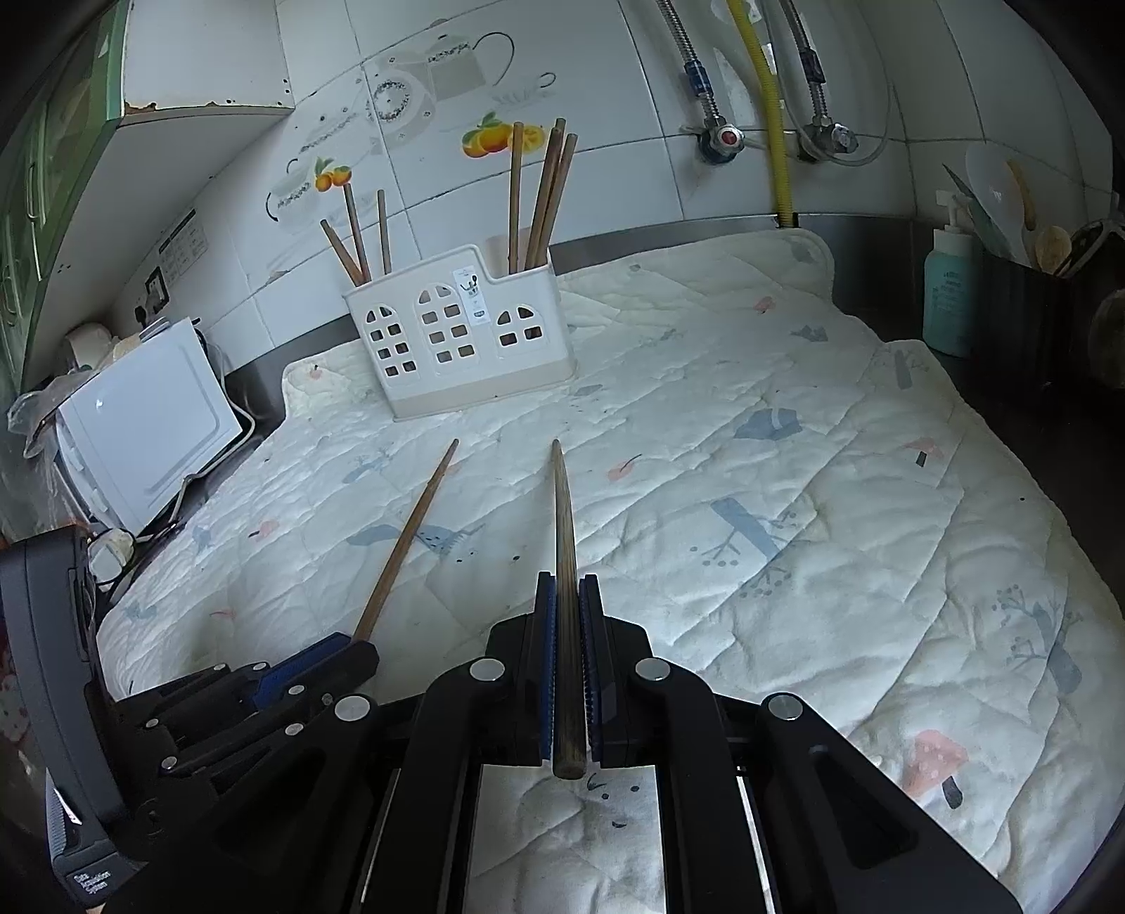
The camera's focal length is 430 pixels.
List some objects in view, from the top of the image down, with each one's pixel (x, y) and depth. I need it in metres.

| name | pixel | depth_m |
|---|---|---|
| white plastic basket | [440, 333] | 0.357 |
| white quilted mat | [782, 494] | 0.192 |

